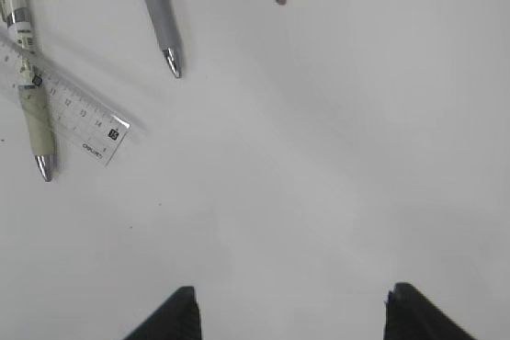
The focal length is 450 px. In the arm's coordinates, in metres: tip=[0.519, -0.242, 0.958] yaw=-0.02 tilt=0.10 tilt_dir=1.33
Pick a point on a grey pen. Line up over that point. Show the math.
Grey pen: pixel (170, 36)
Where the gripper would land: (280, 156)
Offset right in the picture ≈ -0.060 m
Offset up in the picture ≈ 0.069 m
Picture right, in the arm's axes = (cos(yaw), sin(yaw)) = (cos(-0.02), sin(-0.02)) = (1.000, -0.020)
Picture up, in the arm's axes = (-sin(yaw), cos(yaw)) = (0.020, 1.000)
Move = offset right × picture right + offset up × picture up = -0.060 × (1.000, -0.020) + 0.069 × (0.020, 1.000) = (-0.059, 0.070) m
Target = tip + move = (0.519, -0.242) + (-0.059, 0.070) = (0.460, -0.172) m
Length of the move = √((-0.059)² + 0.070²) = 0.092 m
Already lined up (within 0.02 m)? 0.092 ≥ 0.02, so no
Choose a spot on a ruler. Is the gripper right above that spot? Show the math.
Ruler: pixel (83, 119)
Where the gripper would land: (280, 156)
Offset right in the picture ≈ -0.109 m
Offset up in the picture ≈ 0.024 m
Picture right, in the arm's axes = (cos(yaw), sin(yaw)) = (cos(-0.02), sin(-0.02)) = (1.000, -0.020)
Picture up, in the arm's axes = (-sin(yaw), cos(yaw)) = (0.020, 1.000)
Move = offset right × picture right + offset up × picture up = -0.109 × (1.000, -0.020) + 0.024 × (0.020, 1.000) = (-0.109, 0.026) m
Target = tip + move = (0.519, -0.242) + (-0.109, 0.026) = (0.410, -0.216) m
Length of the move = √((-0.109)² + 0.026²) = 0.112 m
Lined up (within 0.02 m)? 0.112 ≥ 0.02, so no
